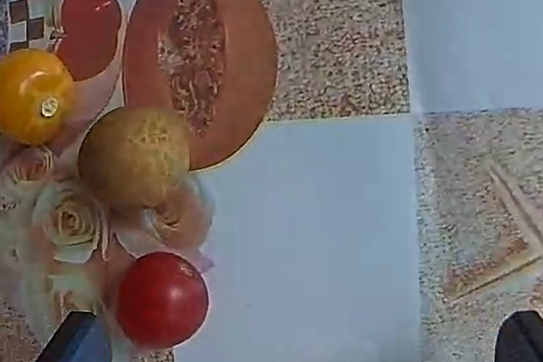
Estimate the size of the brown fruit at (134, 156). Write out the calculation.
Physical size ≈ 2.2 cm
Edges: (134, 107), (134, 207)
Apparent size = 207 - 107 = 100 px
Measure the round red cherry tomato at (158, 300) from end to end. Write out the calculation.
Physical size ≈ 2.1 cm
Edges: (128, 269), (192, 334)
Apparent size = √((192 - 128)² + (334 - 269)²) = 91 px
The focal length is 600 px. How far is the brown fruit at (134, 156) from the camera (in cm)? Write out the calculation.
Depth = focal length · physical size / apparent size = 600 · 2.2 / 100 = 13.2 cm
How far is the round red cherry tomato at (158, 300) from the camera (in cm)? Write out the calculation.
Depth = focal length · physical size / apparent size = 600 · 2.1 / 91 = 13.8 cm
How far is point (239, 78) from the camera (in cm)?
14.5
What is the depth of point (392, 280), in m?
0.139
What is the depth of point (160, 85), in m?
0.148
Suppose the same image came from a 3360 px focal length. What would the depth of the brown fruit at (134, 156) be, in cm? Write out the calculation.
Depth = focal length · physical size / apparent size = 3360 · 2.2 / 100 = 73.9 cm
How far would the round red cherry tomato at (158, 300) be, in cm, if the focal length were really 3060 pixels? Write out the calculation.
Depth = focal length · physical size / apparent size = 3060 · 2.1 / 91 = 70.6 cm
